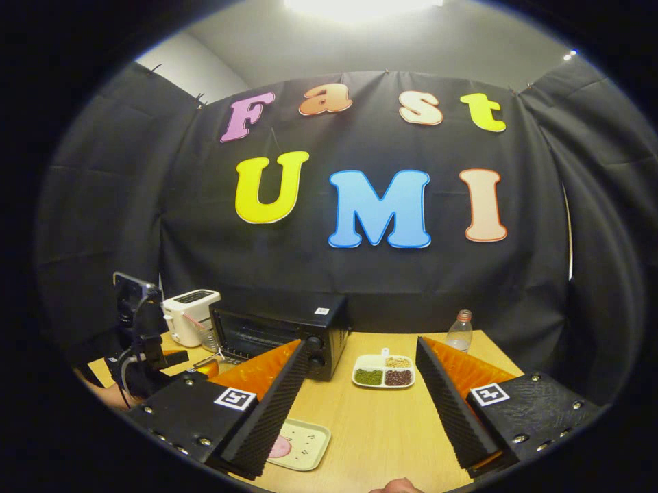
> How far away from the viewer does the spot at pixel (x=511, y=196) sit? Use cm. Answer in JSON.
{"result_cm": 59.1}
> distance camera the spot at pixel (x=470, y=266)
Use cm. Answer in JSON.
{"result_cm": 62.6}
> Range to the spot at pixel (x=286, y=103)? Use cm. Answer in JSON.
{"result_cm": 89.3}
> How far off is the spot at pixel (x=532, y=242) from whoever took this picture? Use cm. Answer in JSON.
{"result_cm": 55.4}
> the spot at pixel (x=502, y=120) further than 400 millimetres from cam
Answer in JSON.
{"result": true}
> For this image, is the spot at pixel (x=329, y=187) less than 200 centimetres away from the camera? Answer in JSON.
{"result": true}
